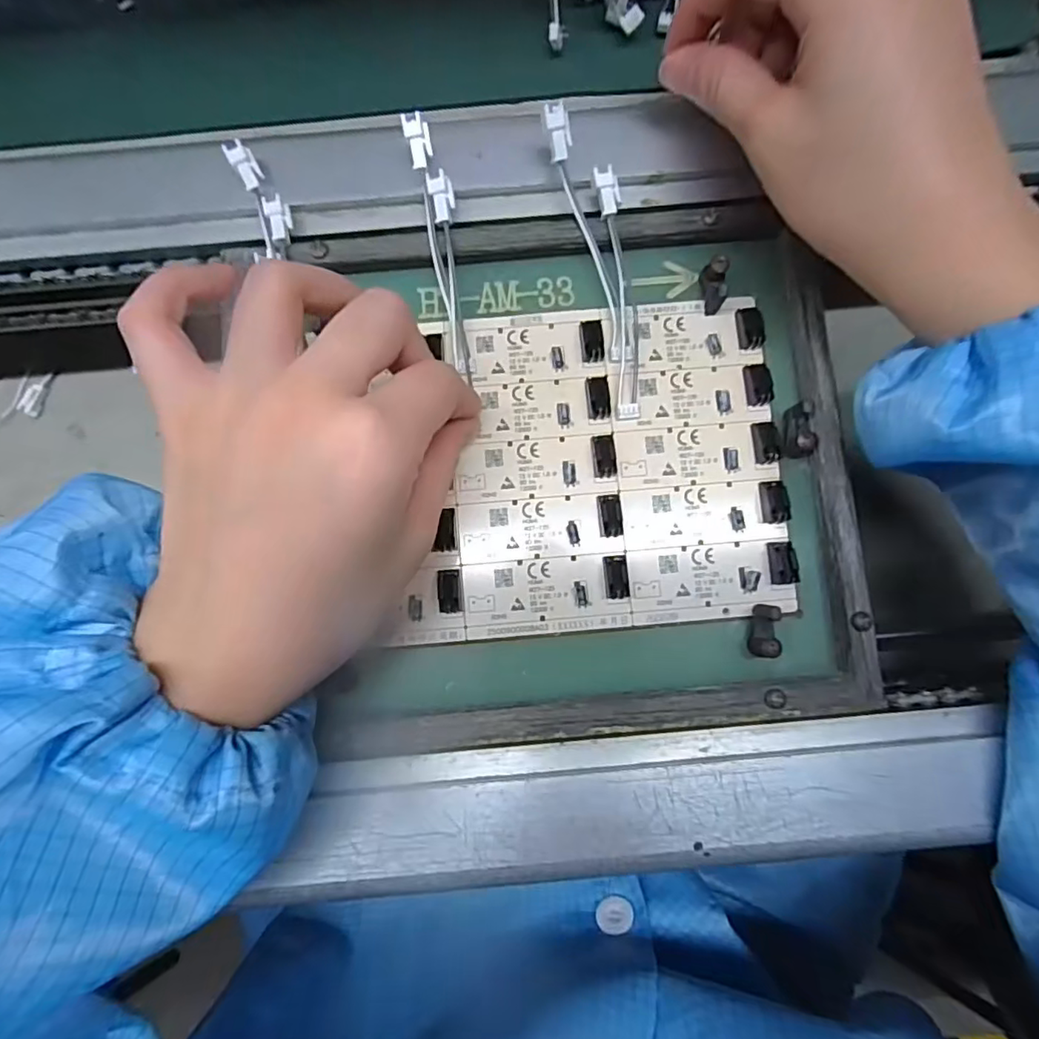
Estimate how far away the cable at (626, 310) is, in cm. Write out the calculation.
Opposite edges: (606, 168), (633, 419)
True span ≈ 10.1 cm
Span in the image = √((633 − 606)² + (419 − 168)²) = 252 px
Focal length ≈ 570 px
Depth = focal length × true span / span in the image = 570 × 10.1 / 252 = 22.8 cm
